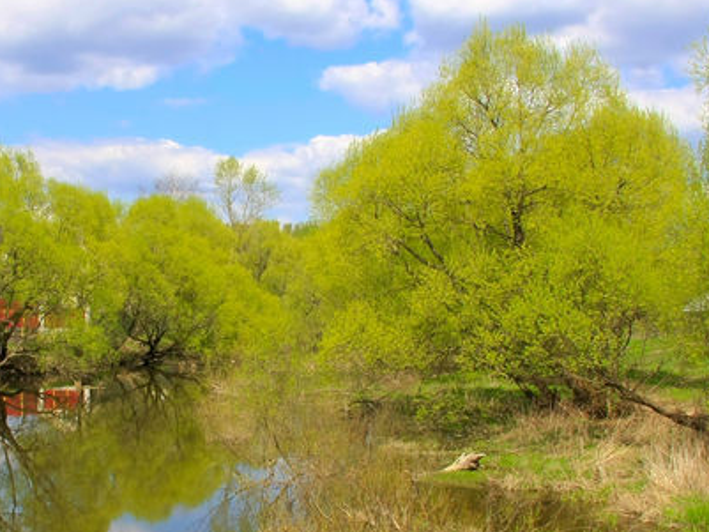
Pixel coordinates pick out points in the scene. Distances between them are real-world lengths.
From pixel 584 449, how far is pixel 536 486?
248 centimetres

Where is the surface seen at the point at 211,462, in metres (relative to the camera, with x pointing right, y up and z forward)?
(-3.15, -4.31, 20.08)

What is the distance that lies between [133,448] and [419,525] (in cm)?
1275

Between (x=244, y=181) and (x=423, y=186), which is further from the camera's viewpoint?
(x=244, y=181)

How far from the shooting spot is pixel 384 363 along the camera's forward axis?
69.5ft

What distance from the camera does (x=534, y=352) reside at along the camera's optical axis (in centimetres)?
1830

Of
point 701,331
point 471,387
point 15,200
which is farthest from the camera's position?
point 15,200

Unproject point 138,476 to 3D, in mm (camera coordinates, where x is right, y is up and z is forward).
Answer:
(-4469, -4357, 18788)

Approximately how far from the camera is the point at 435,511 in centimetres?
1305

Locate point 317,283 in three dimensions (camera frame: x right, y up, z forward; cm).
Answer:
(-105, -49, 2527)

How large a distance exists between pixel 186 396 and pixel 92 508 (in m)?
17.4

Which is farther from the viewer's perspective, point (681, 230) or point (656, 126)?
point (656, 126)

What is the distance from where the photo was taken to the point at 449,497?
15077mm

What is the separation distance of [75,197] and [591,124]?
24957 millimetres

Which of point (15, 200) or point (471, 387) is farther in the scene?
point (15, 200)

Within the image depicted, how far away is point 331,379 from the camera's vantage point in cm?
2420

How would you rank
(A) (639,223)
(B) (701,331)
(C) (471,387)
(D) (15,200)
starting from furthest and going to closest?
(D) (15,200), (C) (471,387), (A) (639,223), (B) (701,331)

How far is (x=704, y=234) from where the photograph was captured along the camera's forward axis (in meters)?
17.5

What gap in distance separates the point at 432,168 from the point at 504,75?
3.24 meters

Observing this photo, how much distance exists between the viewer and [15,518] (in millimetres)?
15073

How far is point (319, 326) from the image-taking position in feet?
89.0

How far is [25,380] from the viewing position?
1466 inches

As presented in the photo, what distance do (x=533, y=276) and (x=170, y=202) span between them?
108 ft
